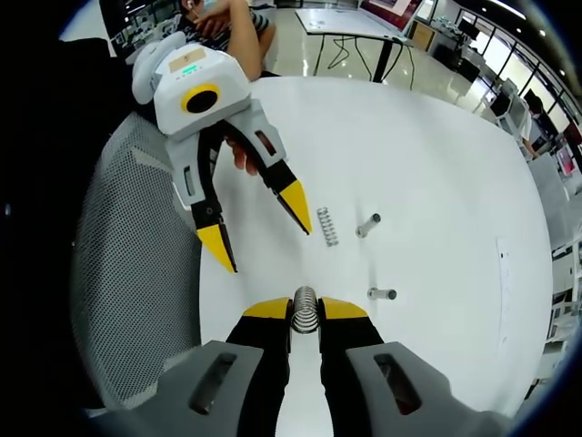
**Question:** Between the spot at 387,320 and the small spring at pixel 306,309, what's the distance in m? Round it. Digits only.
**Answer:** 0.18

